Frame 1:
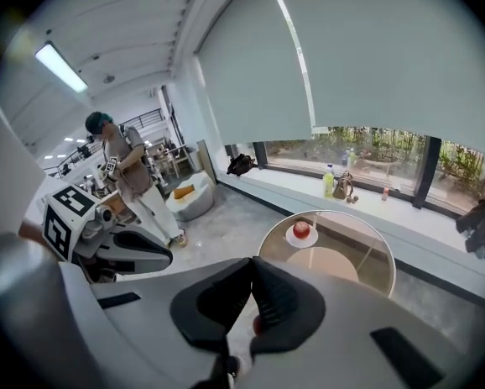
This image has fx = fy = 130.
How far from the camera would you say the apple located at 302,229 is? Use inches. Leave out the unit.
21.8
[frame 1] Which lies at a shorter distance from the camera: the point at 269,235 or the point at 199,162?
point at 269,235
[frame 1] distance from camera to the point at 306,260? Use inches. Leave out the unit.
19.4
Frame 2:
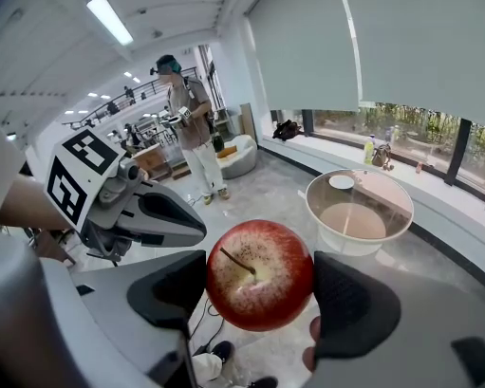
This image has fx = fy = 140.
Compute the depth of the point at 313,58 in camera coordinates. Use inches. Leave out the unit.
42.9
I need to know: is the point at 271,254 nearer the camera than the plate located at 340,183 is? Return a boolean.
true
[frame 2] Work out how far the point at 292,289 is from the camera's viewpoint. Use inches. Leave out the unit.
2.6
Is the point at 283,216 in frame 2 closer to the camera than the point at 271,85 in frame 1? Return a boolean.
false
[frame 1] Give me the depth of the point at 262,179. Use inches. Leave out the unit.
61.7
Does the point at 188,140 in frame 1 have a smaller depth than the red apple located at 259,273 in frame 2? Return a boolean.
false
